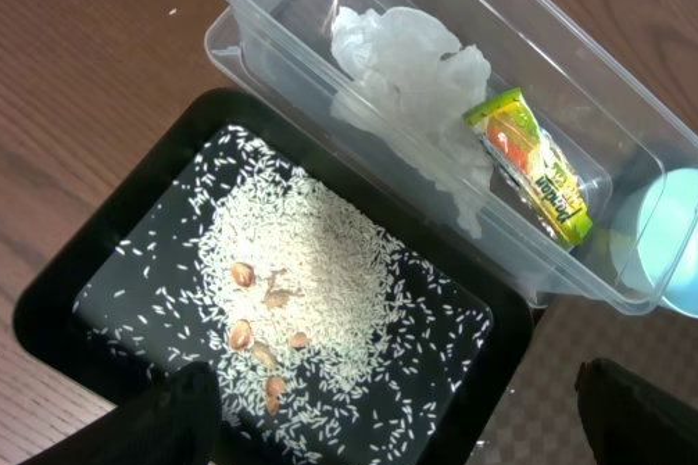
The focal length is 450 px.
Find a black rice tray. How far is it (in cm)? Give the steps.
Position in the image: (362, 362)
Opposite edges: (105, 203), (476, 436)
Span in pixels = sqrt((476 - 105)**2 + (436 - 203)**2) = 438 px
True span ~ 28.6 cm
Distance = focal length * true span / span in pixels = 450 * 28.6 / 438 = 29.4 cm
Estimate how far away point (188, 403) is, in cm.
8.0
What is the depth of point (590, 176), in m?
0.383
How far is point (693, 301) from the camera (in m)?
0.367
